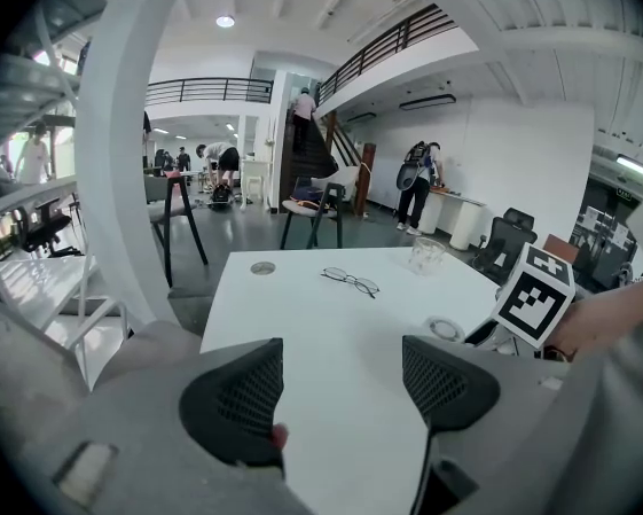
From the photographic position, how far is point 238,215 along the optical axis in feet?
7.805

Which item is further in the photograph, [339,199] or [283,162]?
[283,162]

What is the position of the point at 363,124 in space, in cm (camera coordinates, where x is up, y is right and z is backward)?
(394.5, 117.0, -422.4)

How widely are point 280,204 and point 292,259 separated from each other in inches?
91.01

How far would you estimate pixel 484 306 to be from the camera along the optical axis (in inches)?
12.68

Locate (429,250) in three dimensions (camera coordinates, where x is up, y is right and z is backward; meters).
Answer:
(0.018, 0.289, -0.412)

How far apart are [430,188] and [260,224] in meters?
2.560

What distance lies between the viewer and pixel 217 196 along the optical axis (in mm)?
2584

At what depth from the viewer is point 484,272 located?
1.587 meters

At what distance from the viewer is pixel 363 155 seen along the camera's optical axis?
2587 mm

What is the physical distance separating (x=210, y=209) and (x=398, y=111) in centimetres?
444.8

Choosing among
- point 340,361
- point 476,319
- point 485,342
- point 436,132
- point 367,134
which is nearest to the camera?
point 485,342

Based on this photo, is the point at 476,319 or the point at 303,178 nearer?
the point at 476,319

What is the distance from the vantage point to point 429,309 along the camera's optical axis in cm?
31.9

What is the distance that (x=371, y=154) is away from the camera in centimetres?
253.8

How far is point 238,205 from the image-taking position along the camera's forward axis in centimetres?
282.1

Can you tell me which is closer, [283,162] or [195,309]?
[195,309]

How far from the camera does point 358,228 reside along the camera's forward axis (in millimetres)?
2375

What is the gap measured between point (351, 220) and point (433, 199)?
1.411 m

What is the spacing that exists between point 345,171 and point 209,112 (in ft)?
17.911

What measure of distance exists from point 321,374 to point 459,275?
0.518 meters

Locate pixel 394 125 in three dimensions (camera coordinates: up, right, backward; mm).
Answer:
(3132, 1664, -3234)

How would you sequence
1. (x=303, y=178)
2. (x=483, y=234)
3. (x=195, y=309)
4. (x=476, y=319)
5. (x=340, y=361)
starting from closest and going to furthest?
1. (x=340, y=361)
2. (x=476, y=319)
3. (x=195, y=309)
4. (x=303, y=178)
5. (x=483, y=234)
